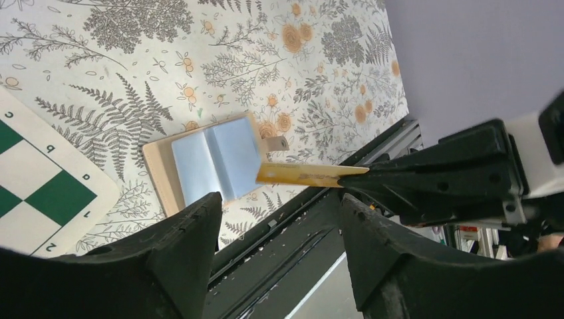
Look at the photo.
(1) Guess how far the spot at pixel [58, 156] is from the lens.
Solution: I'd estimate 25.3 centimeters.
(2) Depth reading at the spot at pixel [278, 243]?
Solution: It's about 42.7 centimeters away.
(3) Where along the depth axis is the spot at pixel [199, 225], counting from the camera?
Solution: Depth: 10.8 centimeters.
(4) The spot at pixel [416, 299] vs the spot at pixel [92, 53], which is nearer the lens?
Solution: The closer one is the spot at pixel [416, 299].
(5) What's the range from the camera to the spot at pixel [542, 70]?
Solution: It's about 57.5 centimeters away.
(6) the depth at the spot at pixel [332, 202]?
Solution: The camera is 51.7 centimeters from the spot at pixel [332, 202].
